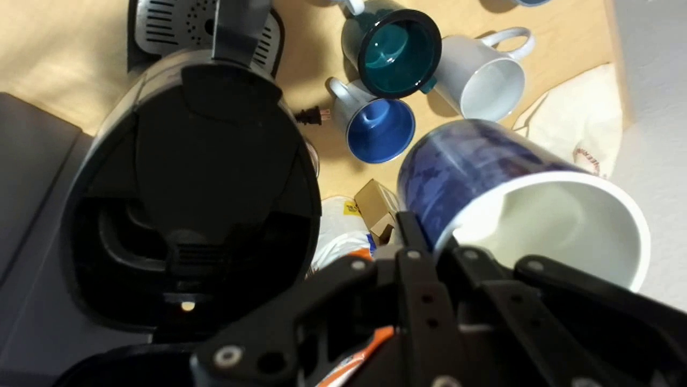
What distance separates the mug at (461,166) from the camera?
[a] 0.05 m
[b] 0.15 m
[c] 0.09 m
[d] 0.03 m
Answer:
[b] 0.15 m
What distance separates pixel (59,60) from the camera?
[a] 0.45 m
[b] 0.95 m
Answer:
[a] 0.45 m
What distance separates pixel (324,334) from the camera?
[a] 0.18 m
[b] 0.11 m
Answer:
[b] 0.11 m
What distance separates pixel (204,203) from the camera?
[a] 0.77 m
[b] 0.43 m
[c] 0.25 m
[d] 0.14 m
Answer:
[c] 0.25 m
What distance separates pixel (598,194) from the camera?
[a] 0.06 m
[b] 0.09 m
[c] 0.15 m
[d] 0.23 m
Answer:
[c] 0.15 m
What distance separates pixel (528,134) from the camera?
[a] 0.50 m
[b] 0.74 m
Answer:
[b] 0.74 m
